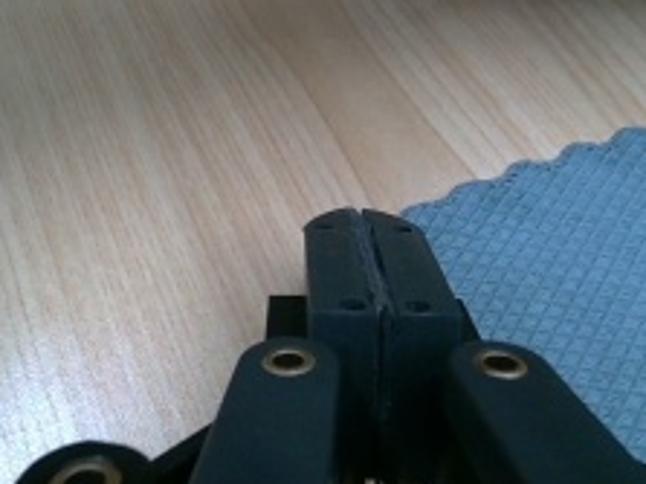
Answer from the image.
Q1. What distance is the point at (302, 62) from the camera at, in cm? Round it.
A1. The point at (302, 62) is at a depth of 15 cm.

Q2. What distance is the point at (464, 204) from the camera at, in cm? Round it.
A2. The point at (464, 204) is at a depth of 13 cm.

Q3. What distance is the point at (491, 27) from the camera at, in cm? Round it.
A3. The point at (491, 27) is at a depth of 16 cm.

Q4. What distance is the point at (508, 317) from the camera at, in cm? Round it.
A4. The point at (508, 317) is at a depth of 12 cm.

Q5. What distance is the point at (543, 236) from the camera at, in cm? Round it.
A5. The point at (543, 236) is at a depth of 13 cm.

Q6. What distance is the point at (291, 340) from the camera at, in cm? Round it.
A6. The point at (291, 340) is at a depth of 8 cm.

